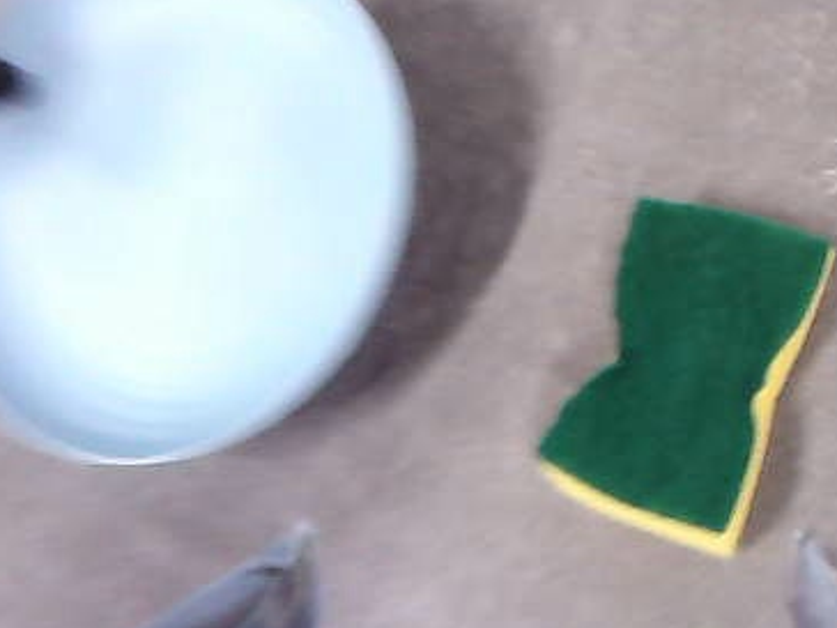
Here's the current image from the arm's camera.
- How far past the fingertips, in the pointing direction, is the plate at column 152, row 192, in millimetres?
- approx. 301 mm
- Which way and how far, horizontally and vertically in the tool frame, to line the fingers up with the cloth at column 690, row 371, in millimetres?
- right 42 mm, down 47 mm
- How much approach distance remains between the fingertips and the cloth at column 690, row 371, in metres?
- approx. 0.182 m
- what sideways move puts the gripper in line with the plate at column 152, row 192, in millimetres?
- left 163 mm
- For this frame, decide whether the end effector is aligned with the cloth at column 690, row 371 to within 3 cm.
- no
